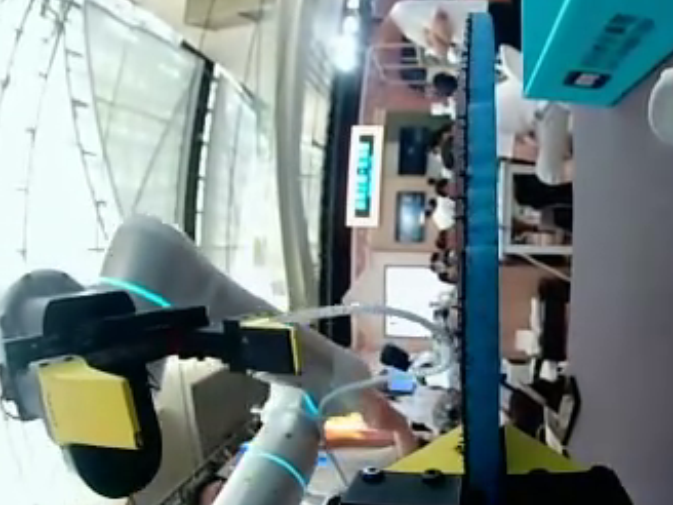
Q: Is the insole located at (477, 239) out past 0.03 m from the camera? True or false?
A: true
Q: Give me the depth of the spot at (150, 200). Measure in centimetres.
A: 526.4 cm.
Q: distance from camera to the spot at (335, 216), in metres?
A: Estimated at 7.241 m.
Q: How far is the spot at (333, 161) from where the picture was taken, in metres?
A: 7.076 m from the camera.
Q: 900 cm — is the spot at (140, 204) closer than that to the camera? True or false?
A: true
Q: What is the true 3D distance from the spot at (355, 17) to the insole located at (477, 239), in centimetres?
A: Just about 705.9 cm.
